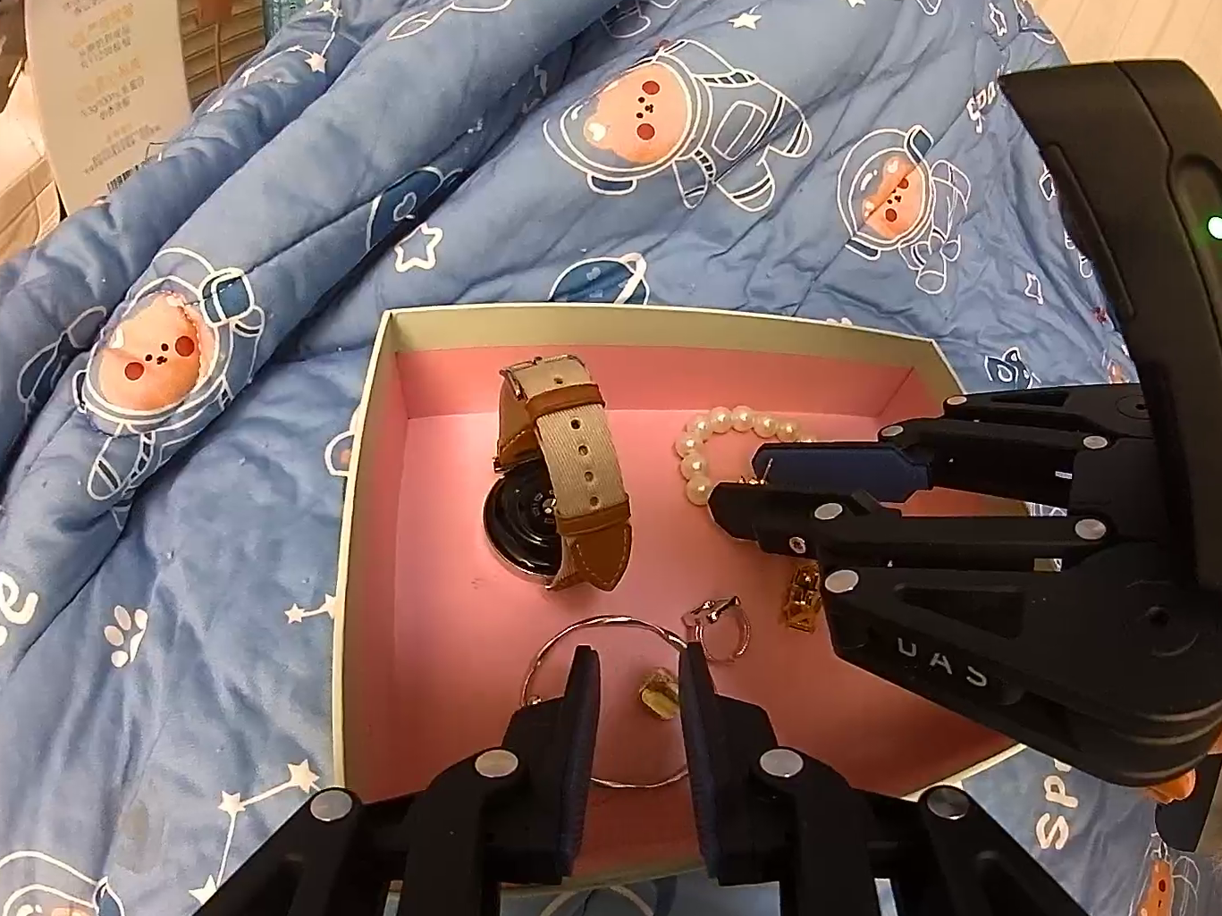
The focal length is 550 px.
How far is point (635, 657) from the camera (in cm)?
15.3
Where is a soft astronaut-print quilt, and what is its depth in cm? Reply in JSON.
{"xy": [516, 108], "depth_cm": 18.1}
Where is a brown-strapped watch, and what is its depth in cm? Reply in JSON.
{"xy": [551, 402], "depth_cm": 11.7}
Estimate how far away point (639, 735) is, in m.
0.14
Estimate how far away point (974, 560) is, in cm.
9.2
